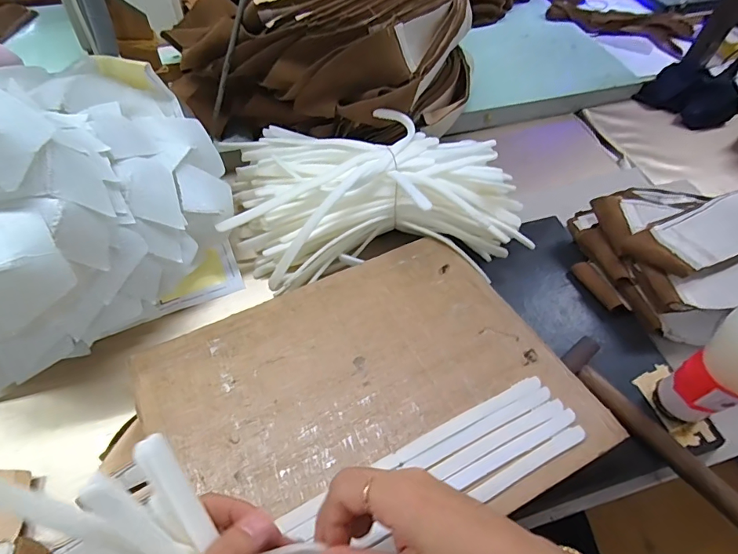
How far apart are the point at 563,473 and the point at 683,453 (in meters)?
0.140

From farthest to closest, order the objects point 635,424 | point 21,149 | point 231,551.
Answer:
point 635,424
point 21,149
point 231,551

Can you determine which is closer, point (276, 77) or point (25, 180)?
point (25, 180)

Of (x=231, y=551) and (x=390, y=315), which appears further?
(x=390, y=315)

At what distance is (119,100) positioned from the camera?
474 millimetres

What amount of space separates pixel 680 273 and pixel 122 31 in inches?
26.31

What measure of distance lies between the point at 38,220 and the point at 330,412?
29.3 cm

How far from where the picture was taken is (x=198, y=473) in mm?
369

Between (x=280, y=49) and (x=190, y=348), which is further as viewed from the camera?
(x=280, y=49)

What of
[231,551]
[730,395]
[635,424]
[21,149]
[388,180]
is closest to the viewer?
[231,551]

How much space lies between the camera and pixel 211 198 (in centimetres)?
49.6

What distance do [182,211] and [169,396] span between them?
0.193 m

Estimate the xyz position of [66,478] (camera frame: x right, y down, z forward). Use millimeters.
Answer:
(-297, 197, 419)

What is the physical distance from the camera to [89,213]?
0.375m

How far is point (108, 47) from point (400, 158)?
0.347 metres

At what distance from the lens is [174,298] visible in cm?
52.6

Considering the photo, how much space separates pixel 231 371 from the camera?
429 mm

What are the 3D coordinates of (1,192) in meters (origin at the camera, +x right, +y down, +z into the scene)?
(-0.286, -0.065, 0.330)

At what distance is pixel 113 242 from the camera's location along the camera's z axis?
1.349 ft

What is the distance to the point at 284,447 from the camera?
0.383 meters

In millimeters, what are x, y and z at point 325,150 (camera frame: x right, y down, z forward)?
(-57, -161, 565)

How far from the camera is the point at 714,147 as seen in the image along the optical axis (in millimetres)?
751

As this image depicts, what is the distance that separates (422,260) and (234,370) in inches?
9.60
